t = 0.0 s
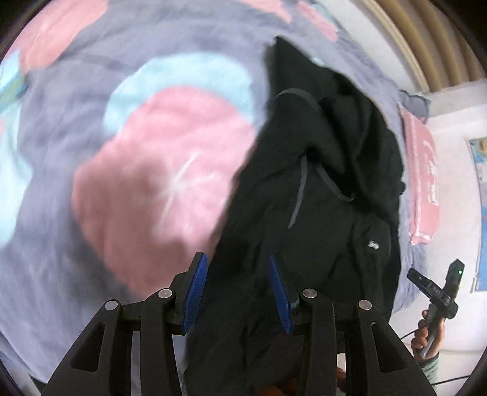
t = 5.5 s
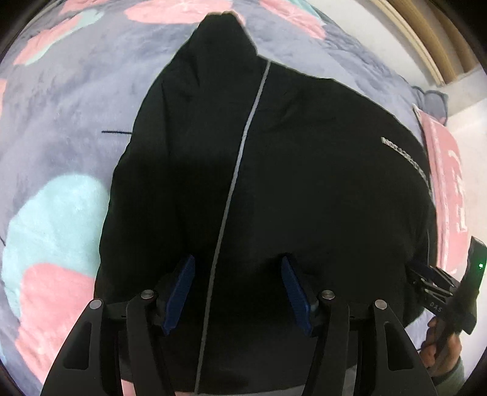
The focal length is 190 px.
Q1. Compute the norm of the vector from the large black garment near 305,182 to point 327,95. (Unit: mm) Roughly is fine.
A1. approx. 111 mm

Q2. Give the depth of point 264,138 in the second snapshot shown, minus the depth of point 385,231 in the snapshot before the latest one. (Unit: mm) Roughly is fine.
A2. -192 mm

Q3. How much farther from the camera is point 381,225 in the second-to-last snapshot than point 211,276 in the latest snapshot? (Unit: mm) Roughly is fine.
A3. 204 mm

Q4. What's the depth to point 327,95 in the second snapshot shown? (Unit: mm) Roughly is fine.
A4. approx. 155 mm

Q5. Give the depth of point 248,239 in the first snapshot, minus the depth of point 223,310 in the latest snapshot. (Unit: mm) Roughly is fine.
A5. 80 mm

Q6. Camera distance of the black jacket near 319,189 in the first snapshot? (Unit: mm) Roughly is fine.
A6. approx. 243 mm

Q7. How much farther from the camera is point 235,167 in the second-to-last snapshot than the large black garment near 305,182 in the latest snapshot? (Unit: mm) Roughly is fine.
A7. 64 mm

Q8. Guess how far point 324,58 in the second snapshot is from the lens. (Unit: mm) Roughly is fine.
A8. approx. 292 mm

